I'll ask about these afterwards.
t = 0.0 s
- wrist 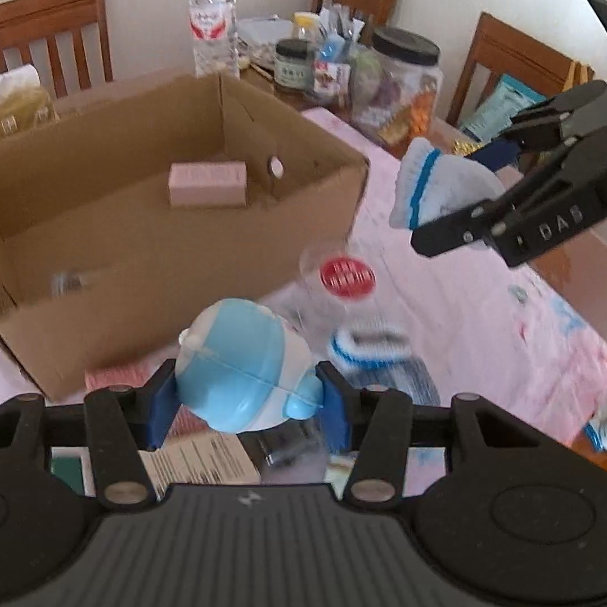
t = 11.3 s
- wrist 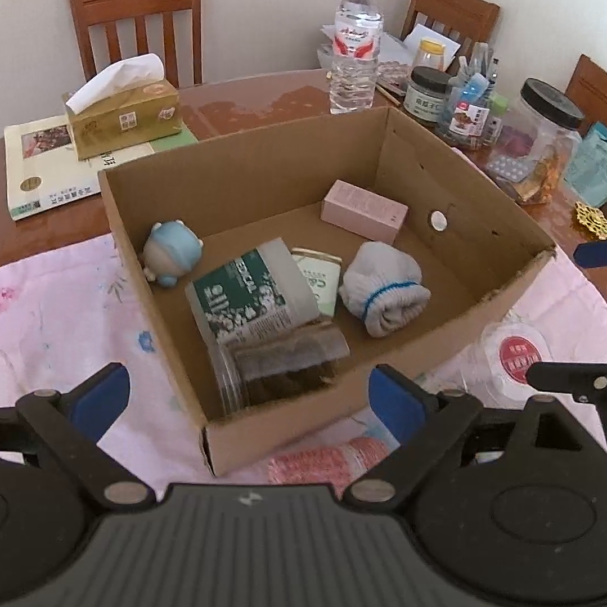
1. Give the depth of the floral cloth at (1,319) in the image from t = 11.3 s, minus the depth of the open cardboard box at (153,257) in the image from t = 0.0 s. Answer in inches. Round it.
3 inches
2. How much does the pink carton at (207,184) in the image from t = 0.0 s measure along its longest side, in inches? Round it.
3 inches
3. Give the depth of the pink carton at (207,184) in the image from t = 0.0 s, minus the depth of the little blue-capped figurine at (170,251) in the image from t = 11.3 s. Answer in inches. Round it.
3 inches
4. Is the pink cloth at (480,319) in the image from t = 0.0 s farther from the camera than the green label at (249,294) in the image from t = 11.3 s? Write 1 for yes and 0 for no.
1
